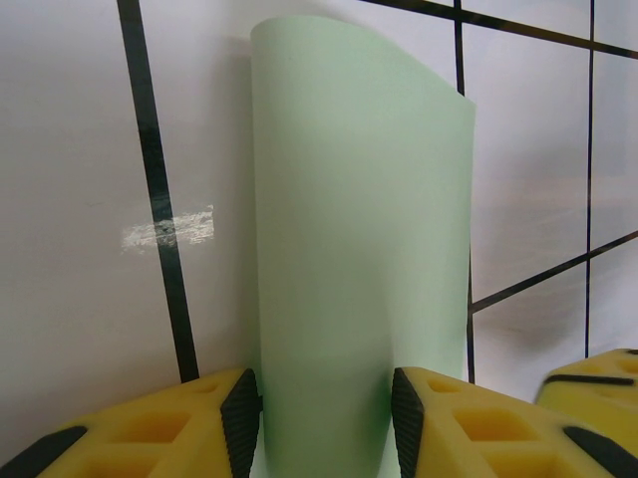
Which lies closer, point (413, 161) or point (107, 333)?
point (107, 333)

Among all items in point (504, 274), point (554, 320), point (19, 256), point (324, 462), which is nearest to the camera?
point (19, 256)

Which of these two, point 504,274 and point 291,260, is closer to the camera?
point 291,260

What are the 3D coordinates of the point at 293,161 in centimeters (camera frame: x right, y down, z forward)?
(-0.5, -1.6, 7.8)

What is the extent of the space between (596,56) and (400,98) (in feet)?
0.496

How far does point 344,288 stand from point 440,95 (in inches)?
2.59

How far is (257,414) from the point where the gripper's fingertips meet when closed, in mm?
19

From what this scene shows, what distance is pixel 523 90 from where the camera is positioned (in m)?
0.152

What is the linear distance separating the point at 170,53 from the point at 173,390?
0.220 ft

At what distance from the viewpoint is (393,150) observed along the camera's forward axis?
0.096m

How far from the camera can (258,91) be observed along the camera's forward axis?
7.9 cm

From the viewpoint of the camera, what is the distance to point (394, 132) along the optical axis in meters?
0.096

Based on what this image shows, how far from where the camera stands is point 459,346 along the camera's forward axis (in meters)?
0.138

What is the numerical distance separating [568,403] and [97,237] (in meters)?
0.123

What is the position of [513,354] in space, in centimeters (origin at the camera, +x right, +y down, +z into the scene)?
(8.2, 4.7, 16.4)

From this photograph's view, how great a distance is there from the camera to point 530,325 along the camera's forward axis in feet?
0.559

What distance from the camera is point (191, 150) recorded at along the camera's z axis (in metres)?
0.082

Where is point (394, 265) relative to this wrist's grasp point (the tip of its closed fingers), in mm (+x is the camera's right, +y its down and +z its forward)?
(18, -28, 7)

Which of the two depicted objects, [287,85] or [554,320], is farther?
[554,320]

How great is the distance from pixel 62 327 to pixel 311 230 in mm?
50

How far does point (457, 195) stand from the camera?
12.6 centimetres

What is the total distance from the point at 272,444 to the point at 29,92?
0.087m

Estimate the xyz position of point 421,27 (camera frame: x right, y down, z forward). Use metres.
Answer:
(0.031, -0.064, 0.117)

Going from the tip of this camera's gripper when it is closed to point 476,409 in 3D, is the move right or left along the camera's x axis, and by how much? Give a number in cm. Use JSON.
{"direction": "right", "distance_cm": 2.7}

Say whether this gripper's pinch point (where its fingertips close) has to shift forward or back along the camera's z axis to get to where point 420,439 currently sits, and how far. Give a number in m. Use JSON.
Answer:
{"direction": "back", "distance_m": 0.022}

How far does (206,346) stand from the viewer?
0.088 m

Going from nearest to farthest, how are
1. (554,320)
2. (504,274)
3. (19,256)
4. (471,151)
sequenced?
(19,256) → (471,151) → (504,274) → (554,320)
